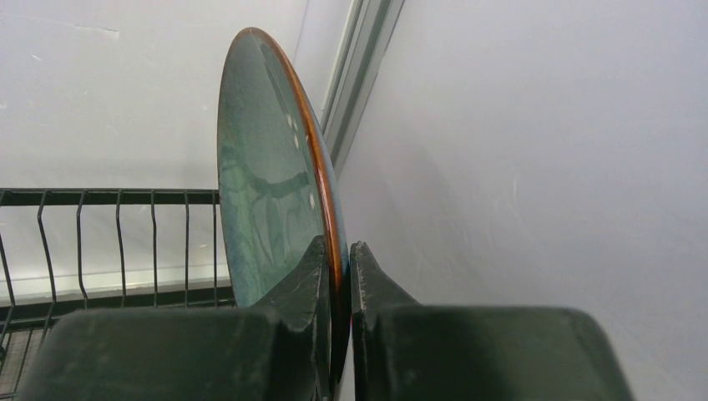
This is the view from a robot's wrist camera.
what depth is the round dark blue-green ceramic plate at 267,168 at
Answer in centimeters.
20.5

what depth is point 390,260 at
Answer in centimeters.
31.1

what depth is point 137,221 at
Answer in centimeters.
41.6

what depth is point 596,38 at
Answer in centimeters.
15.3

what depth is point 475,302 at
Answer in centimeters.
22.0

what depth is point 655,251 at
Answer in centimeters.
13.4

